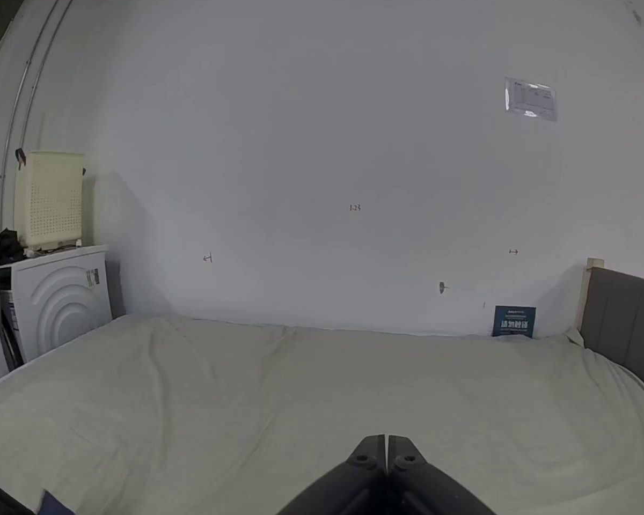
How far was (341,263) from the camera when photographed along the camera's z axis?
3.777 feet

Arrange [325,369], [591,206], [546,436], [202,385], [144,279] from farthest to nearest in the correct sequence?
[144,279], [591,206], [325,369], [202,385], [546,436]

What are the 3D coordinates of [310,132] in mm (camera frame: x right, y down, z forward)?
(-61, -488, 1146)

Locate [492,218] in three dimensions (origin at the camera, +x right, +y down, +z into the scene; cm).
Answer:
(61.5, -16.3, 99.8)

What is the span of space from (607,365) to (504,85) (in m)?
1.09

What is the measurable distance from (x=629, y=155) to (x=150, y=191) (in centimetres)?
219.1

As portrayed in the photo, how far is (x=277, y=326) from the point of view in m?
1.14

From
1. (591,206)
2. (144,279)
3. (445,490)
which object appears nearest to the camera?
(445,490)

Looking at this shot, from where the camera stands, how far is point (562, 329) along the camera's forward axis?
36.96 inches

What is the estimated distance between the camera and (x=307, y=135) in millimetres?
1150

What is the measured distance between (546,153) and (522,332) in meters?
0.73

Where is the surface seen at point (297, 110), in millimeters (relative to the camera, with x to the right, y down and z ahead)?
(-120, -588, 1152)

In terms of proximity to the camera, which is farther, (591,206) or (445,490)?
(591,206)

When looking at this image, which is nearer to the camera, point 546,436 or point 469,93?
point 546,436

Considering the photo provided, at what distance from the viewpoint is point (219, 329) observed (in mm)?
1100

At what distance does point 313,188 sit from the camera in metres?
1.16

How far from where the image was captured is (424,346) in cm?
91.8

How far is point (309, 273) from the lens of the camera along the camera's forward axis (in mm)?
1185

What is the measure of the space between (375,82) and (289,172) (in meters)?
0.48

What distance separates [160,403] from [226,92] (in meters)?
1.22

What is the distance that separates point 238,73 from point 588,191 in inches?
61.18

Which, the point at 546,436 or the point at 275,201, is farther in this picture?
the point at 275,201

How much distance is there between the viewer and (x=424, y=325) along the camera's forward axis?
1088 millimetres
